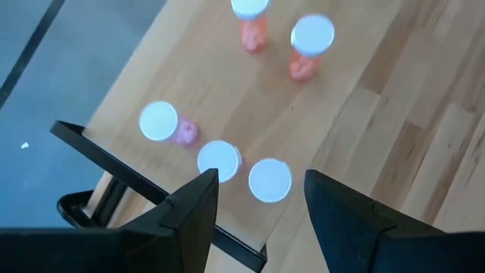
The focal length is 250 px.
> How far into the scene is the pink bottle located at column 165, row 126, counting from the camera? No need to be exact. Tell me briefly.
I'd say 16cm.
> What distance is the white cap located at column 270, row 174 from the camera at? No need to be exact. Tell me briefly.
The white cap located at column 270, row 174 sits about 15cm away.
